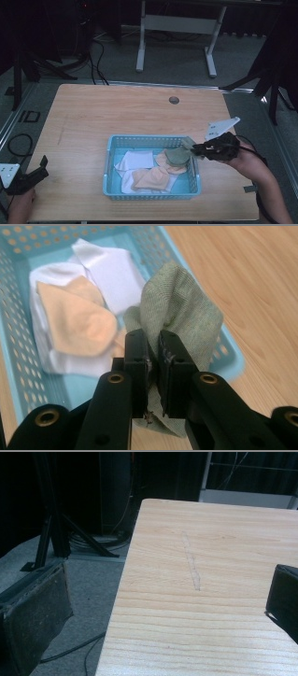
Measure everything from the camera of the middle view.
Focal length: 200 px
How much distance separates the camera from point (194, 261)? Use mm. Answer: 350 mm
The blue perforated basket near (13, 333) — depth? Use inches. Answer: 7.8 in
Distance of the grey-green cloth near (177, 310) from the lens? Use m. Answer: 0.134 m
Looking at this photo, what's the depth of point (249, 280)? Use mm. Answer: 352 mm
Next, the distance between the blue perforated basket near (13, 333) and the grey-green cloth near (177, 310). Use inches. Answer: 6.8 in
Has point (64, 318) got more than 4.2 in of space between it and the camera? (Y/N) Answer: Y
